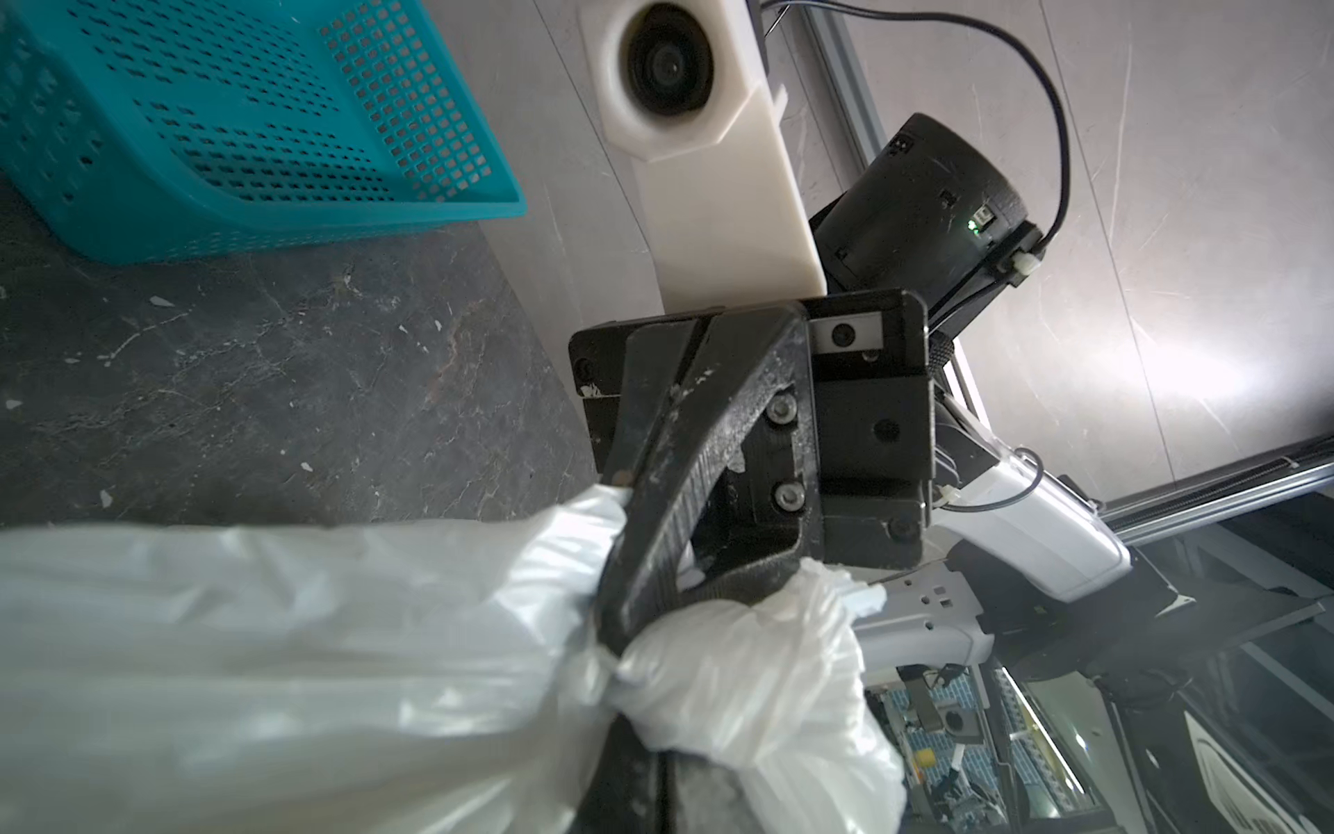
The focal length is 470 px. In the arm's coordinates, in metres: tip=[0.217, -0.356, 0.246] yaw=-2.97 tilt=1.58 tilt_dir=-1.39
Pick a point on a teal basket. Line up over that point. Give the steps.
Teal basket: at (206, 126)
Spot straight below the gripper: below the image
Error right in the image ≈ -0.244 m
Error up in the image ≈ 0.288 m
Image right, in the arm's axes = (cos(yaw), sin(yaw)) = (cos(-2.97), sin(-2.97)) = (-0.985, -0.171)
Image up, in the arm's axes = (-sin(yaw), cos(yaw)) = (0.171, -0.985)
Move = error right × image right + error up × image up = -0.244 × (-0.985, -0.171) + 0.288 × (0.171, -0.985) = (0.290, -0.242) m
Goal = tip + move = (0.217, -0.356) + (0.290, -0.242) = (0.507, -0.598) m
Length of the move = √(0.290² + (-0.242)²) = 0.378 m
Already lined up (within 0.02 m)? 0.378 ≥ 0.02, so no
